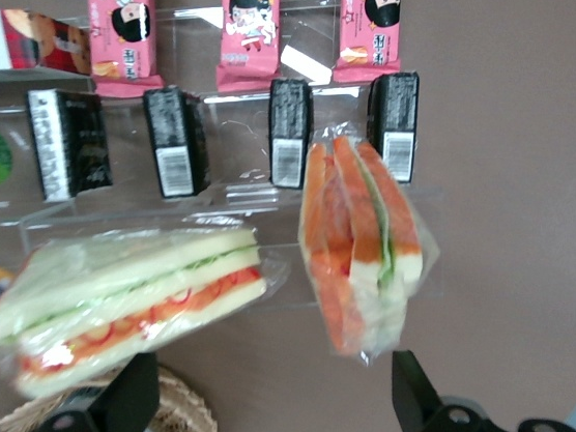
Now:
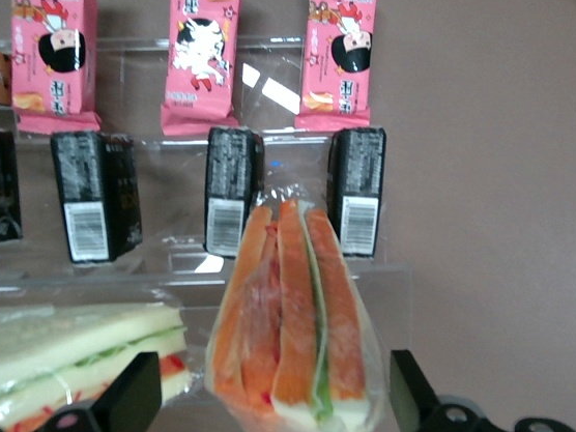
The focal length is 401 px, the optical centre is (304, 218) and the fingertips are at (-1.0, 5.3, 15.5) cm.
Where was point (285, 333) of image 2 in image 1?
[355, 223]
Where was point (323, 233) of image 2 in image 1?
[372, 158]
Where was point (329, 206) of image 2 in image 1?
[372, 142]
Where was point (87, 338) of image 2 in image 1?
[192, 248]
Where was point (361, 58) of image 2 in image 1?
[391, 13]
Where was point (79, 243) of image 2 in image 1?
[169, 181]
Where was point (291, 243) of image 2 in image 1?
[348, 166]
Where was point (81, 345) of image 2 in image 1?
[188, 253]
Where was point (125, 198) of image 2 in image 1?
[200, 144]
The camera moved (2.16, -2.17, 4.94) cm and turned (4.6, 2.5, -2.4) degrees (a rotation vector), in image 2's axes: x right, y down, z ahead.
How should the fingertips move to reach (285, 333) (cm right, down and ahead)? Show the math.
Same point in image 1: (355, 223)
Lens distortion: small
With the camera's turn undone = (355, 223) rotated by (-4.6, -2.5, 2.4) degrees = (337, 257)
Parallax in y = 257 - 333 = -76 px
Pixels from centre = 257 - 218 = 39 px
Depth = (focal length * move down - pixels from centre * move ahead) / parallax = (401 * (-2.17) - 39 * 4.94) / (-76) = (-870.17 - 192.66) / (-76) = -1062.83 / (-76) = 14.0 cm
Right of the camera = (x - centre x) * depth / focal length = (285 - 304) * 14.0 / 401 = -0.7 cm
Down from the camera = (y - centre y) * depth / focal length = (333 - 218) * 14.0 / 401 = 4.0 cm
From the fingertips = (right, down, depth) - fingertips = (-0.7, 4.0, 14.0) - (-1.0, 5.3, 15.5) = (0.3, -1.3, -1.5) cm
Would the fingertips close on that exact spot? maybe
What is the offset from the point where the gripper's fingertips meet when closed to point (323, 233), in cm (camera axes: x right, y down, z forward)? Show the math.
Same point in image 1: (372, 158)
Lens distortion: small
With the camera's turn undone = (372, 158) rotated by (-4.6, -2.5, 2.4) degrees = (355, 193)
Parallax in y = 193 - 233 = -40 px
Pixels from centre = 193 - 218 = -25 px
Depth = (focal length * move down - pixels from centre * move ahead) / parallax = (401 * (-2.17) - (-25) * 4.94) / (-40) = (-870.17 - (-123.5)) / (-40) = -746.67 / (-40) = 18.7 cm
Right of the camera = (x - centre x) * depth / focal length = (323 - 304) * 18.7 / 401 = 0.9 cm
Down from the camera = (y - centre y) * depth / focal length = (233 - 218) * 18.7 / 401 = 0.7 cm
From the fingertips = (right, down, depth) - fingertips = (0.9, 0.7, 18.7) - (-1.0, 5.3, 15.5) = (1.9, -4.6, 3.2) cm
Would the fingertips close on that exact spot? no
